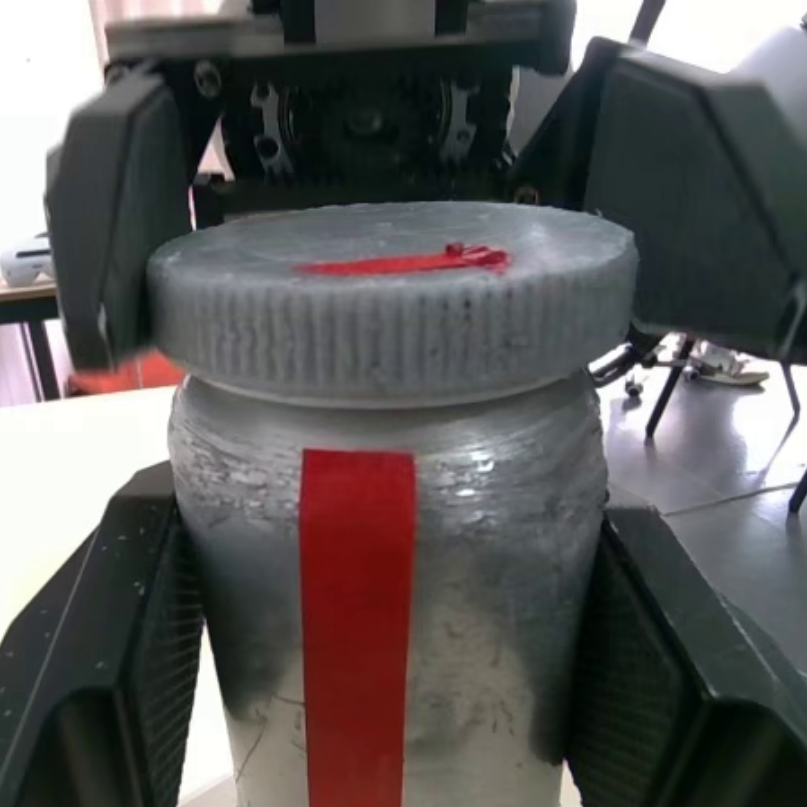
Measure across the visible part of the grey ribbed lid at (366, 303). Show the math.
True span ≈ 4.3 cm
Endpoints: (153, 303), (629, 303)
Span in pixels = 629 - 153 = 476 px
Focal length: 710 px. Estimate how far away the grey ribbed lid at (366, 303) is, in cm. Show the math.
Distance = focal length × true span / span in pixels = 710 × 4.3 / 476 = 6.4 cm
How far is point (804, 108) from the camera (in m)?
0.23
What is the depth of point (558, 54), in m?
0.11
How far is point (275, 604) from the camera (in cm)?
6.8
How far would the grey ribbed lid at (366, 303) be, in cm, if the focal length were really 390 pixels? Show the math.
Distance = focal length × true span / span in pixels = 390 × 4.3 / 476 = 3.5 cm
